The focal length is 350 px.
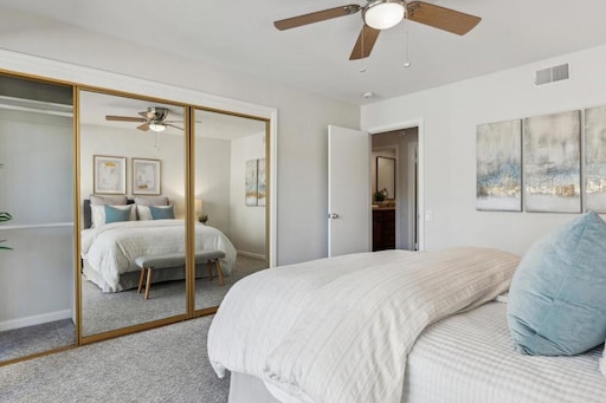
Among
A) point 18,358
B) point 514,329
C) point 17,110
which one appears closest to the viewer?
point 514,329

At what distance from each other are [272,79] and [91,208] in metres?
2.26

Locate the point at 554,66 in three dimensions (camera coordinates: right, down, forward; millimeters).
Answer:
(2285, -1232, 3344)

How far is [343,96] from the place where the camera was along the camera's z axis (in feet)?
14.9

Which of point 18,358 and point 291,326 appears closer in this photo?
point 291,326

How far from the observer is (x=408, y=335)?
1.20 metres

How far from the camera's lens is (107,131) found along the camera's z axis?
2879 mm

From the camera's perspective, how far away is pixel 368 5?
2.03 metres

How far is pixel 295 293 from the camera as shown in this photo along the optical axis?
1.58 m

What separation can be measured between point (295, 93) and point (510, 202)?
2.57m

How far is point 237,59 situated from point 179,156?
108cm

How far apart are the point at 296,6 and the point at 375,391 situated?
7.76 feet

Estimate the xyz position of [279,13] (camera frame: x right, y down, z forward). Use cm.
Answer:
(-17, -135, 252)

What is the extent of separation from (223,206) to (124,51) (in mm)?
1633

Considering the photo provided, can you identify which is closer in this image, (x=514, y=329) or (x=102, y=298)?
(x=514, y=329)

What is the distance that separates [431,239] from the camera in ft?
13.8

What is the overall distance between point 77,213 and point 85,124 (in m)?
0.71

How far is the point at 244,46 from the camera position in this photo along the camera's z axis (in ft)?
10.1

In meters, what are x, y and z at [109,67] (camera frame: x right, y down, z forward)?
(-1.60, -1.10, 2.84)

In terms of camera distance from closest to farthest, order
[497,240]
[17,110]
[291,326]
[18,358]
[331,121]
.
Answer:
1. [291,326]
2. [18,358]
3. [17,110]
4. [497,240]
5. [331,121]

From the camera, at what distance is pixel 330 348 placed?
1.17 meters

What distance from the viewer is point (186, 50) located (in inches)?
123
